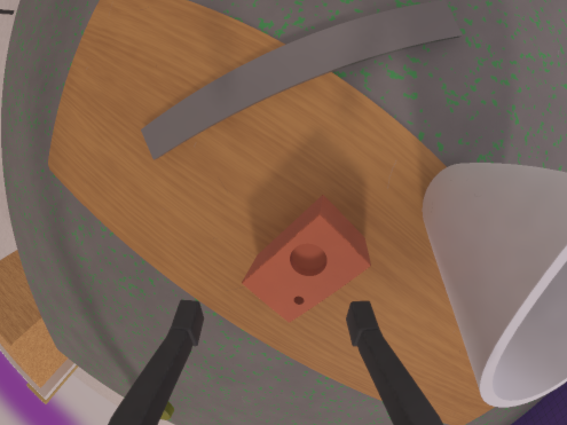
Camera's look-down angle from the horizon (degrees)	68
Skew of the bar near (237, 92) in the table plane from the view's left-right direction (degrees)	23
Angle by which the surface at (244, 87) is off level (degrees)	0
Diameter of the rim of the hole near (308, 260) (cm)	2.1
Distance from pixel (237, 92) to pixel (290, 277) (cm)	12.1
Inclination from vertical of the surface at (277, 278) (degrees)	90
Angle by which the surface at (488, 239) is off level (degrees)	86
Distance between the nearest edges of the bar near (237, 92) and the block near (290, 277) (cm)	7.2
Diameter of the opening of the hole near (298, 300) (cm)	0.7
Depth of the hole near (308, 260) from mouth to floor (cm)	0.7
